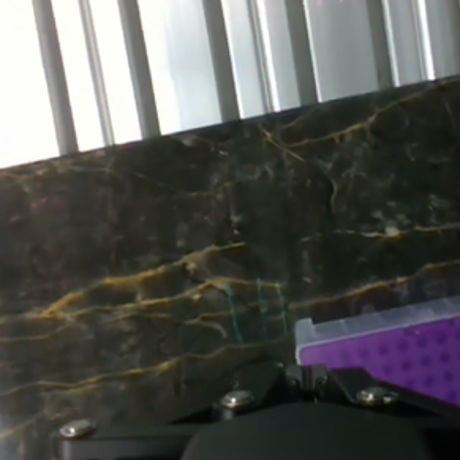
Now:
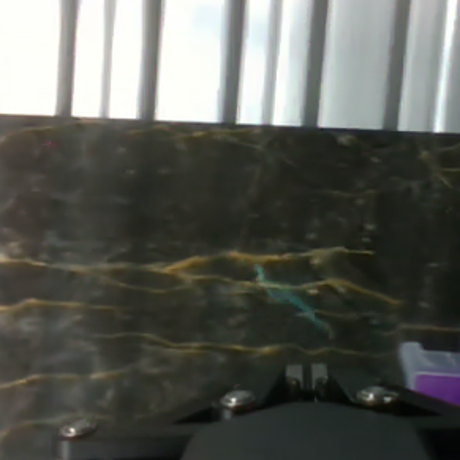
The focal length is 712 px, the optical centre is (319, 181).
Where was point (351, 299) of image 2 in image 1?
[236, 294]
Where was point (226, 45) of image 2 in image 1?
[48, 78]
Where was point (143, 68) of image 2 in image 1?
out of view
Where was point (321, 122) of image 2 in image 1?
[163, 131]
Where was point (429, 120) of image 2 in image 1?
[266, 104]
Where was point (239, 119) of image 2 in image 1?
[80, 147]
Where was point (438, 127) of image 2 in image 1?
[276, 107]
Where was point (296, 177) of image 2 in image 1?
[150, 190]
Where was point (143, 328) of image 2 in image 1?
[37, 375]
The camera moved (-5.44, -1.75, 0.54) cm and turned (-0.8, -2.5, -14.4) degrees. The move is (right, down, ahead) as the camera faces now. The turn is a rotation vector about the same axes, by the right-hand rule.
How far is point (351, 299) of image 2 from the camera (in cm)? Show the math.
Same point in image 1: (236, 294)
Lens distortion: small
With the camera's turn undone = (236, 294) rotated by (0.8, 2.5, 14.4) degrees = (243, 263)
Parallax in x = 243 − 351 = -108 px
Pixels from centre = 243 − 319 = -76 px
Depth = (focal length × move right − pixels from centre × move ahead) / parallax = (712 × (-5.44) − (-76) × 0.54) / (-108) = (-3873.28 − (-41.04)) / (-108) = -3832.24 / (-108) = 35.5 cm
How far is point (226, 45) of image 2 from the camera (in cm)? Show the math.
Same point in image 1: (48, 78)
Lens distortion: small
With the camera's turn undone = (48, 78) rotated by (0.8, 2.5, 14.4) degrees = (117, 10)
Parallax in x = 117 − 226 = -109 px
Pixels from centre = 117 − 319 = -202 px
Depth = (focal length × move right − pixels from centre × move ahead) / parallax = (712 × (-5.44) − (-202) × 0.54) / (-109) = (-3873.28 − (-109.08)) / (-109) = -3764.2 / (-109) = 34.5 cm
